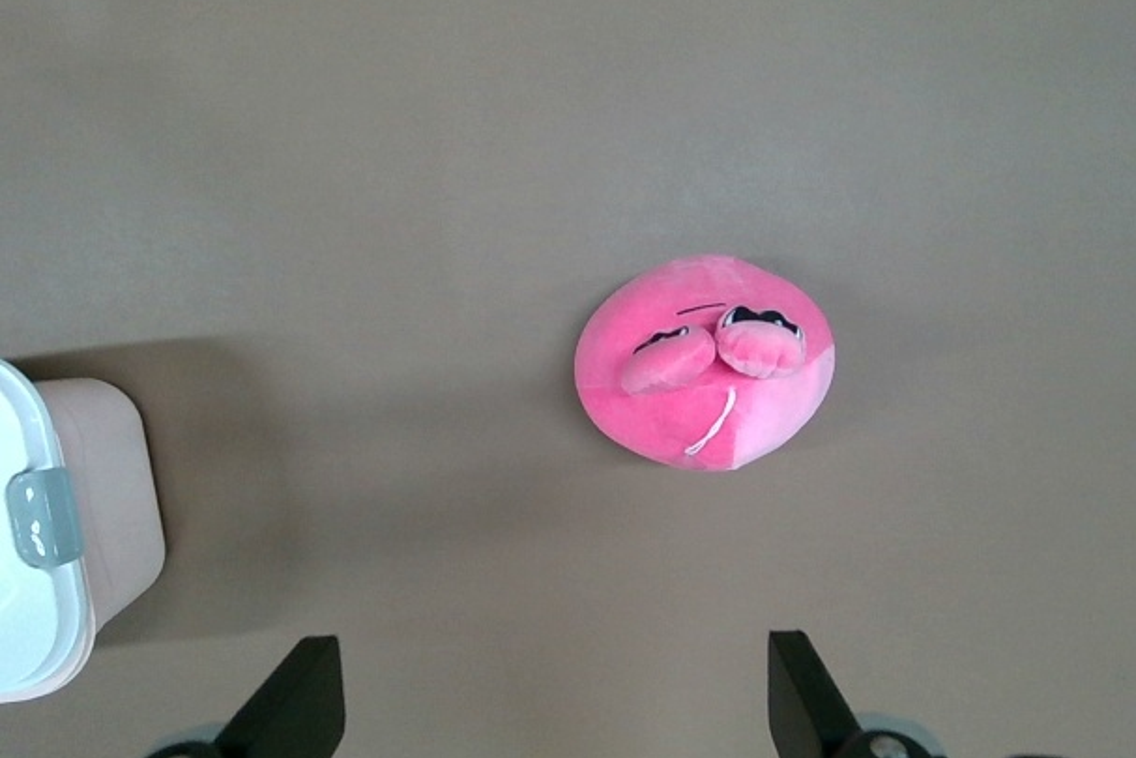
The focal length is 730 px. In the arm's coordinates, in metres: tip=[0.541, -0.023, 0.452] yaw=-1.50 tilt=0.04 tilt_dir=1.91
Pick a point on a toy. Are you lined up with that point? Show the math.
Toy: at (704, 360)
Spot straight below the gripper: (603, 404)
Gap right in the image ≈ 0.062 m
Gap up in the image ≈ 0.038 m
Image right, in the arm's axes = (cos(yaw), sin(yaw)) = (cos(-1.50), sin(-1.50)) = (0.071, -0.997)
Image up, in the arm's axes = (-sin(yaw), cos(yaw)) = (0.997, 0.071)
Move = gap right · image right + gap up · image up = 0.062 · (0.071, -0.997) + 0.038 · (0.997, 0.071) = (0.042, -0.059) m
New position = tip + move = (0.541, -0.023) + (0.042, -0.059) = (0.583, -0.082) m
Length of the move = √(0.042² + (-0.059)²) = 0.072 m
Lined up (within 0.02 m)? 0.072 ≥ 0.02, so no
